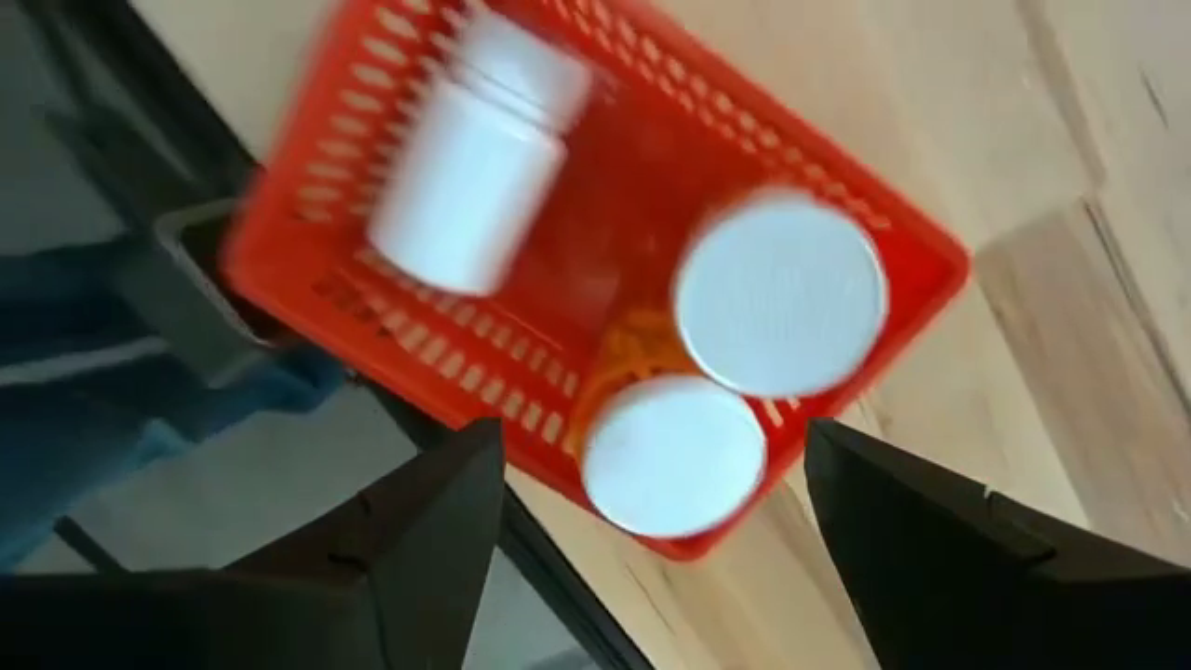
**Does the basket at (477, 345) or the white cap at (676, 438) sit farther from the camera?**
The basket, by depth.

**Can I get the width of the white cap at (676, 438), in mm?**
About 44 millimetres across.

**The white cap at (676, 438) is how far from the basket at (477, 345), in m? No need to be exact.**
Roughly 0.08 metres.

